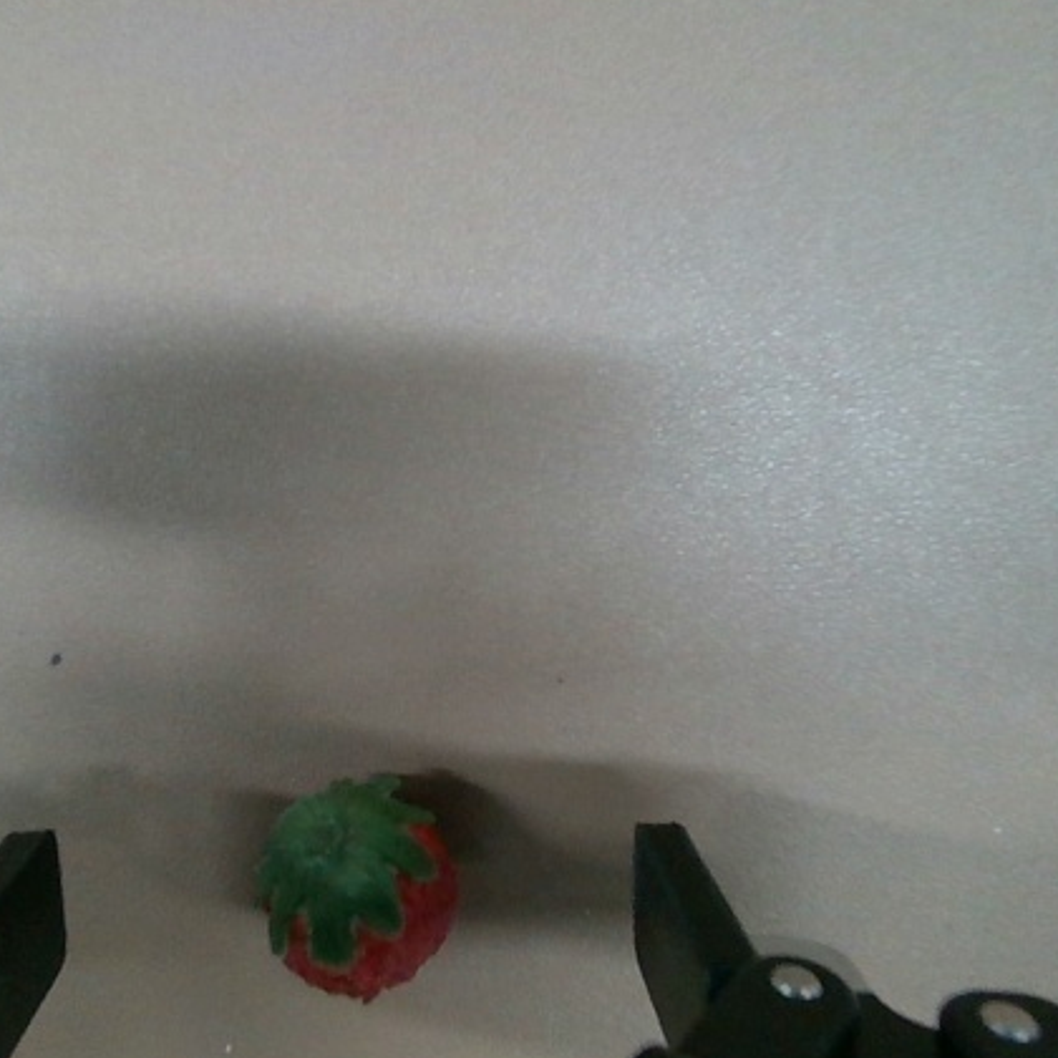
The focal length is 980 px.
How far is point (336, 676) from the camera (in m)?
0.170
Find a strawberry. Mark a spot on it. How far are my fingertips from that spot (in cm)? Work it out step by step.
Where the fingertips would meet: pixel (350, 850), depth ≈ 16.4 cm
Strawberry: pixel (353, 875), depth ≈ 14.4 cm
Ahead = object depth − fingertip depth = 14.4 − 16.4 = -2.0 cm
Right of the fingertips ≈ 0.2 cm
Down from the fingertips ≈ -0.3 cm
Distance = √(ahead² + right² + down²) = √((-2.0)² + 0.2² + (-0.3)²) = 2.0 cm
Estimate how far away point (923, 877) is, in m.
0.162
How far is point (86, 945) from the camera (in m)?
0.179
